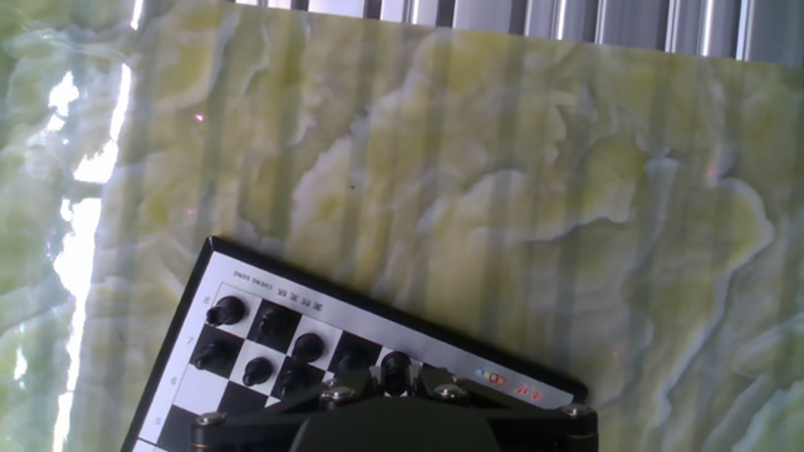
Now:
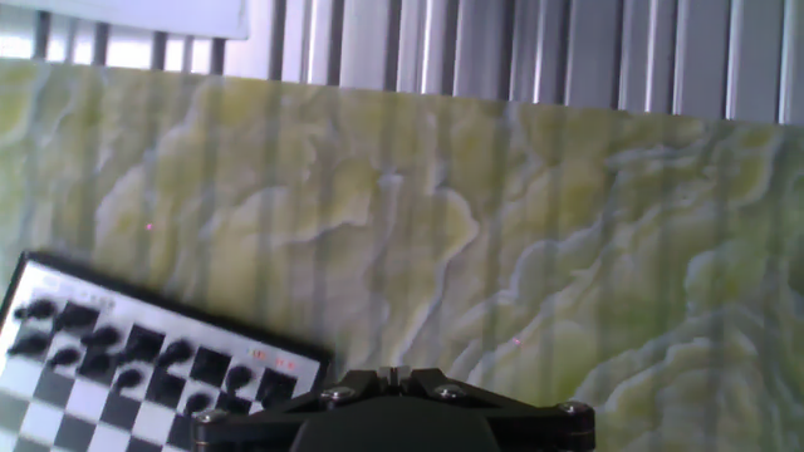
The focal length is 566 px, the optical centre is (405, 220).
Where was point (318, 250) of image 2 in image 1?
[564, 251]
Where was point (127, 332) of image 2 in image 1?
[335, 340]
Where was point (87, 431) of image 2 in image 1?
out of view
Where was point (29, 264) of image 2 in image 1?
[215, 253]
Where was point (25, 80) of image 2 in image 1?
[210, 27]
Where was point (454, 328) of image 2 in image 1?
[737, 359]
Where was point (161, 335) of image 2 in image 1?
[377, 347]
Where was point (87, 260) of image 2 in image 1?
[279, 251]
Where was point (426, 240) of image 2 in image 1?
[705, 244]
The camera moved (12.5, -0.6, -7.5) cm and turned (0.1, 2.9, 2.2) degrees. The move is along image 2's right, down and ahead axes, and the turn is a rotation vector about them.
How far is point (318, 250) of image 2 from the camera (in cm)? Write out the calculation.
In image 1: (564, 251)
Lens distortion: small
Without the rotation = (564, 251) rotated by (-0.1, -2.9, -2.2) degrees = (535, 246)
Disparity in x = 535 − 318 = 217 px
Pixels from centre = 535 − 405 = 130 px
Depth = (focal length × move right − pixels from centre × move ahead) ÷ disparity = (566 × 12.5 − 130 × (-7.5)) ÷ 217 = (7075 − (-975)) ÷ 217 = 8050 ÷ 217 = 37.1 cm
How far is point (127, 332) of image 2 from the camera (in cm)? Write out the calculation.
In image 1: (335, 340)
Lens distortion: small
Without the rotation = (335, 340) rotated by (-0.1, -2.9, -2.2) degrees = (310, 345)
Disparity in x = 310 − 127 = 183 px
Pixels from centre = 310 − 405 = -95 px
Depth = (focal length × move right − pixels from centre × move ahead) ÷ disparity = (566 × 12.5 − (-95) × (-7.5)) ÷ 183 = (7075 − 712.5) ÷ 183 = 6362.5 ÷ 183 = 34.8 cm
